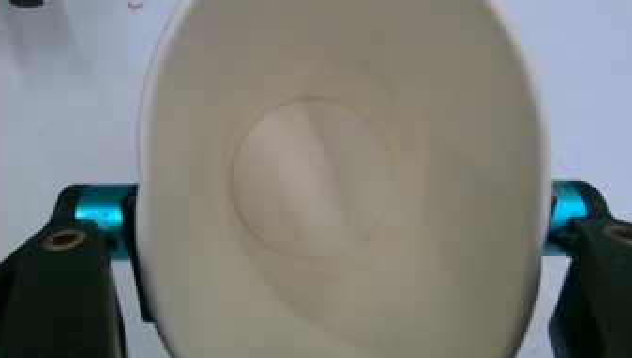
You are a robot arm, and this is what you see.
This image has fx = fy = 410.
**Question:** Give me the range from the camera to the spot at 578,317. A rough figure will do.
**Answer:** Roughly 7 centimeters

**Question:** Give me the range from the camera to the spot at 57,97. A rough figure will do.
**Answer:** Roughly 24 centimeters

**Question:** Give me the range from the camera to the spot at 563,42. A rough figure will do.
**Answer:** Roughly 24 centimeters

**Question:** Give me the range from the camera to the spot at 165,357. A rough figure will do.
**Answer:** Roughly 19 centimeters

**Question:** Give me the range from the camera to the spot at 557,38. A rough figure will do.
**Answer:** Roughly 24 centimeters

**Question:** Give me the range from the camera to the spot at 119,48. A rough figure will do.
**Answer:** Roughly 25 centimeters

